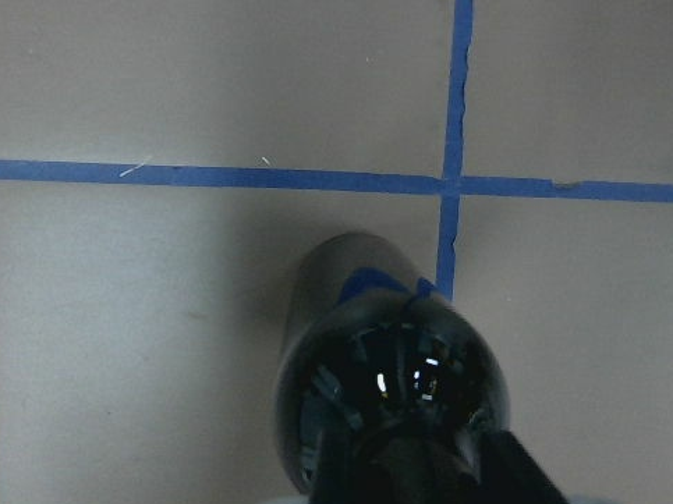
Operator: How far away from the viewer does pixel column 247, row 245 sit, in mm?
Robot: 337
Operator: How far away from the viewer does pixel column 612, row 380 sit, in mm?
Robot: 358
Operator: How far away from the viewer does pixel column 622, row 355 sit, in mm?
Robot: 355
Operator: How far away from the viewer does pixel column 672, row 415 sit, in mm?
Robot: 363
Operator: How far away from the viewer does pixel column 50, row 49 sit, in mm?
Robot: 316
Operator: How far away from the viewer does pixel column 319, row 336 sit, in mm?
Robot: 193
